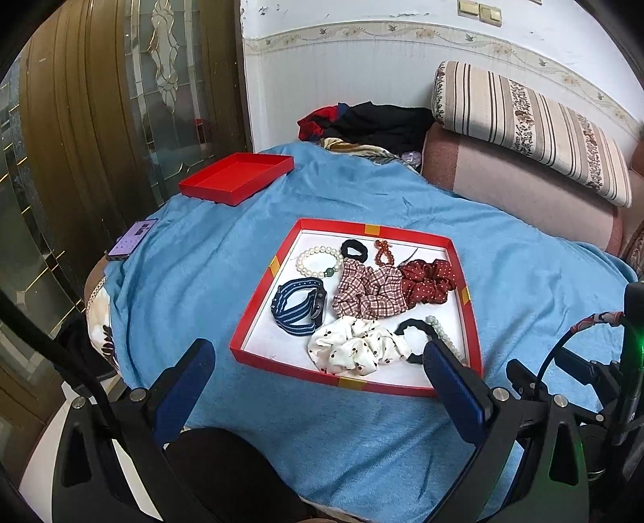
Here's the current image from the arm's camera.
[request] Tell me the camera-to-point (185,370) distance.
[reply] Estimated at 3.0 inches.
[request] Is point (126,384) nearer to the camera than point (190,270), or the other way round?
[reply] Going with point (126,384).
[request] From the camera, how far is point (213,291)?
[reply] Maybe 12.5 inches.
